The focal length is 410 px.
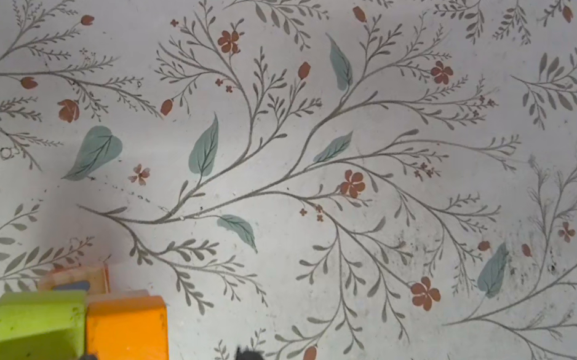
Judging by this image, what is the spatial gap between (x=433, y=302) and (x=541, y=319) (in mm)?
77

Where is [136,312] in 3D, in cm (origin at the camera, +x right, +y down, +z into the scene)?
(-5.4, 4.4, 14.2)

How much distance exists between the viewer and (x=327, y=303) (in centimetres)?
25.8

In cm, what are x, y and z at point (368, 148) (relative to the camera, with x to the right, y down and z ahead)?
(4.3, -1.8, 27.0)

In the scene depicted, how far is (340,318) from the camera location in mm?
262

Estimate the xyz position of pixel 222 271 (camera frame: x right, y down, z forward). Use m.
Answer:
(-0.038, 0.047, 0.231)

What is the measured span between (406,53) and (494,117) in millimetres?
72

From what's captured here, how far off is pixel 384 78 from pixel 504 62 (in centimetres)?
8.8

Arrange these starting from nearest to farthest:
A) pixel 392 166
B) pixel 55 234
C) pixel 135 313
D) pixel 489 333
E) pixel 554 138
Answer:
1. pixel 135 313
2. pixel 55 234
3. pixel 392 166
4. pixel 489 333
5. pixel 554 138

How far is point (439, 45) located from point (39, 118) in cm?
24.7

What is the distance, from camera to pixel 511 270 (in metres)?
0.31

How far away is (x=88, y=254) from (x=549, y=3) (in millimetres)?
336

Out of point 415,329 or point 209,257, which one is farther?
point 415,329

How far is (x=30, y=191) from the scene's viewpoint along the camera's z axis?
0.19 m

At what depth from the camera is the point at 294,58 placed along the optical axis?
24.9 cm

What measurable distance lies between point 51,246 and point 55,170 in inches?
1.43

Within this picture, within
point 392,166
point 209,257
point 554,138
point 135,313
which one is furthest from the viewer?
point 554,138

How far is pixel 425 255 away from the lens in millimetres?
286

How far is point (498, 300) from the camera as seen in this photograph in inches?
12.12

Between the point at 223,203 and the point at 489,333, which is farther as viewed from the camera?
the point at 489,333

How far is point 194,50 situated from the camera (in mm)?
223

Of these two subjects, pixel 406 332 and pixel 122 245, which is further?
pixel 406 332

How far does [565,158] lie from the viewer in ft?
1.09
